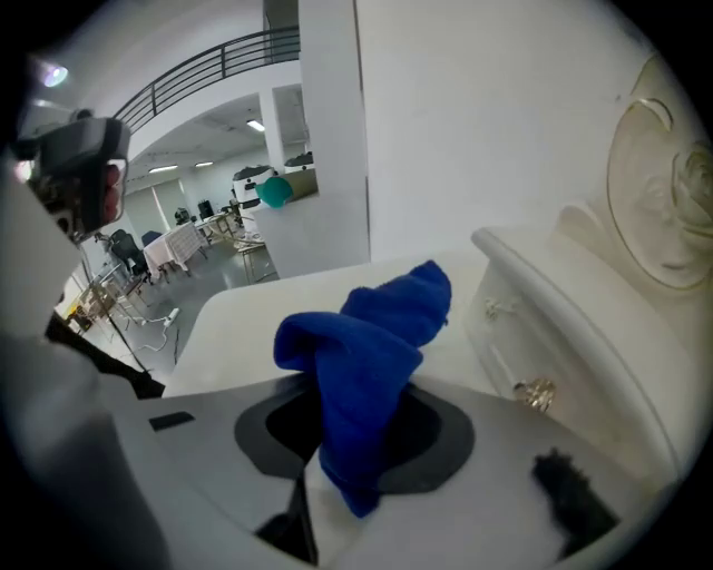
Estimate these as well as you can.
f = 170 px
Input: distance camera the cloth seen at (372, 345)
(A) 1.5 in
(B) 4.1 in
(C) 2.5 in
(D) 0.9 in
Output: C
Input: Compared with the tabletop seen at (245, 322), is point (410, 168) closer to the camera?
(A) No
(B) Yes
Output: A
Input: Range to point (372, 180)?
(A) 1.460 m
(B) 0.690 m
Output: B
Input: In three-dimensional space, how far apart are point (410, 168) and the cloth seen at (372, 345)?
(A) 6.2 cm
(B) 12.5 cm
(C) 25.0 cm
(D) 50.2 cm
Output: D
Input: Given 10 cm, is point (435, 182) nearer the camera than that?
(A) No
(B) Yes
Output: A
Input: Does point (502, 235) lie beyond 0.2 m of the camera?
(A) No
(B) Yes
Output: A
